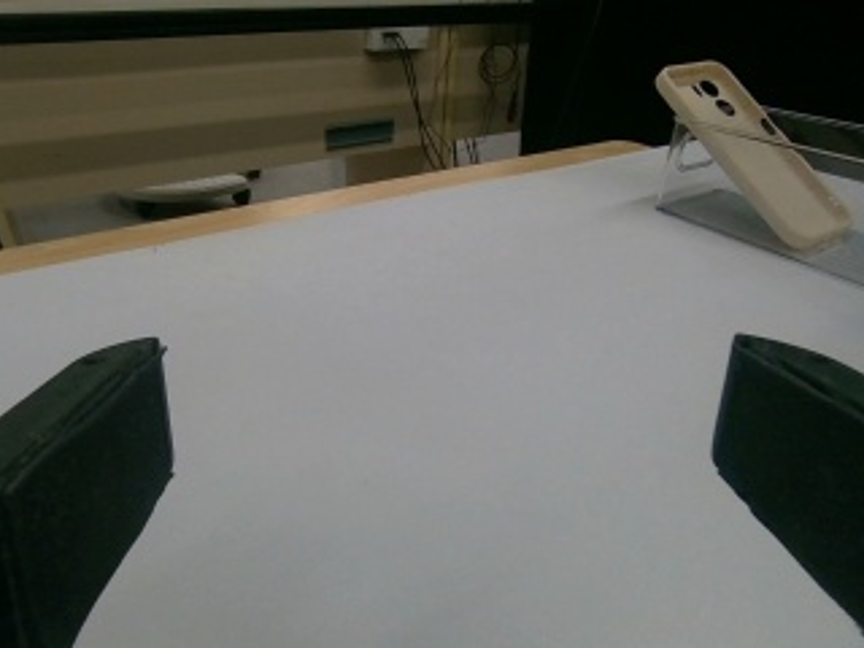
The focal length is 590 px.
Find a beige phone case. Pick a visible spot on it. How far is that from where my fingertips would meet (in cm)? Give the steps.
Where the fingertips would meet: at (432, 357), depth ≈ 11.2 cm
Beige phone case: at (776, 182), depth ≈ 40.8 cm
Forward = object depth - fingertip depth = 40.8 - 11.2 = 29.6 cm
Right of the fingertips ≈ 27.1 cm
Down from the fingertips ≈ -10.5 cm
Distance = sqrt(forward^2 + right^2 + down^2) = sqrt(29.6^2 + 27.1^2 + (-10.5)^2) = 41.5 cm
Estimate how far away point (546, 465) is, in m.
0.229
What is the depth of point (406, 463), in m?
0.229
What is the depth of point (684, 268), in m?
0.382
